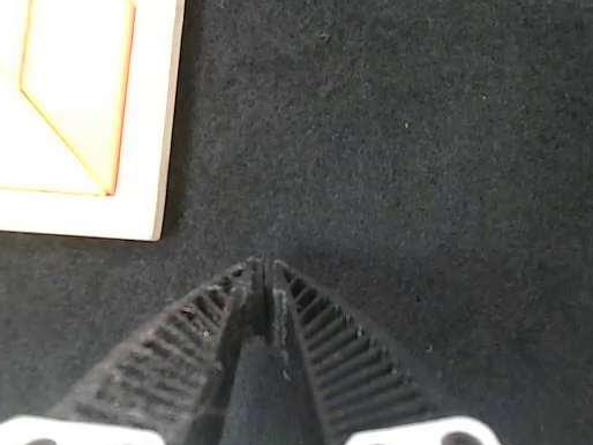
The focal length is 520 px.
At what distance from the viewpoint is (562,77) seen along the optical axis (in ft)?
0.476

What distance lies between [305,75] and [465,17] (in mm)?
48

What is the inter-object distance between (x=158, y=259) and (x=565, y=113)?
0.390 feet

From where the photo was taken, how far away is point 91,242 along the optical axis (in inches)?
5.56

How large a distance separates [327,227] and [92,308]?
65 mm

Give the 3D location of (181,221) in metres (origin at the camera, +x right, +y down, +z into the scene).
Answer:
(-0.031, 0.000, 0.140)

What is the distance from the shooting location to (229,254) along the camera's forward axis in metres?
0.142

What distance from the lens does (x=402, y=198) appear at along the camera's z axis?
144 millimetres

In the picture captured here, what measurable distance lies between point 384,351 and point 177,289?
0.065 metres

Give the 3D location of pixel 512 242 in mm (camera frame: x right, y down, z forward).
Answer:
(59, 5, 145)

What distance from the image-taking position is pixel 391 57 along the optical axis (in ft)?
0.471

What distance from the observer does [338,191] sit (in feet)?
0.470

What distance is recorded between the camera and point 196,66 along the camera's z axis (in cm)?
14.1

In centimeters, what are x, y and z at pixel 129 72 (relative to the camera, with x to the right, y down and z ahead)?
(-4.4, -4.0, 13.8)

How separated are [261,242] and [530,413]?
0.281 feet

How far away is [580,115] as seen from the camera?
0.477 ft

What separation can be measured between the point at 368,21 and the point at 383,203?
51 mm

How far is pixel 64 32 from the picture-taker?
0.451 ft
